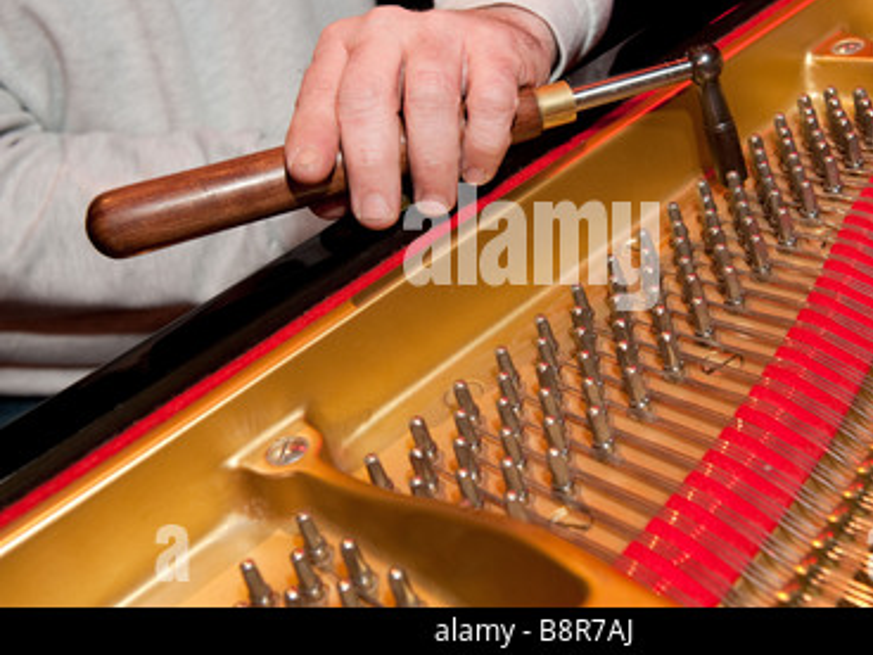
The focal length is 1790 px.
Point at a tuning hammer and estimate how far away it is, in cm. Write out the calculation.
Position in the image: (281, 193)
Opposite edges: (86, 226), (717, 88)
Apparent span = √((717 − 86)² + (226 − 88)²) = 646 px
Actual span ≈ 28.1 cm
Distance = focal length × actual span ÷ apparent span = 1790 × 28.1 ÷ 646 = 77.9 cm
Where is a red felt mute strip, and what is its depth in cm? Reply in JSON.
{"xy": [807, 373], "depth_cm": 78.9}
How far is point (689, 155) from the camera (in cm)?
92.9
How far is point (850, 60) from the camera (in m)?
0.962
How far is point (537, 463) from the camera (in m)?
0.775
